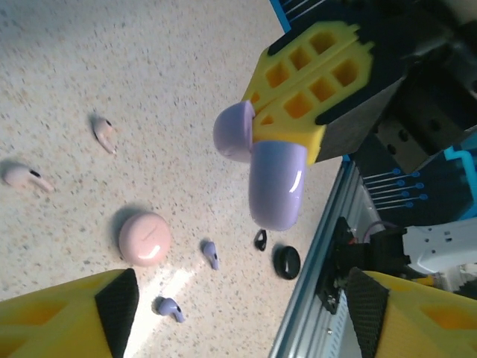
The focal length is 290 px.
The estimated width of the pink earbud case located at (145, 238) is 4.6 cm.
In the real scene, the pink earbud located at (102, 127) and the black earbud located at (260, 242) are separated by 24.7 cm, point to point.
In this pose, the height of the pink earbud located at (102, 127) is 1.6 cm.
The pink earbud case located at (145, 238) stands 2.1 cm high.
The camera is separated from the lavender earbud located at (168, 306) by 26.9 cm.
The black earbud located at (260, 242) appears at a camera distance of 40.0 cm.
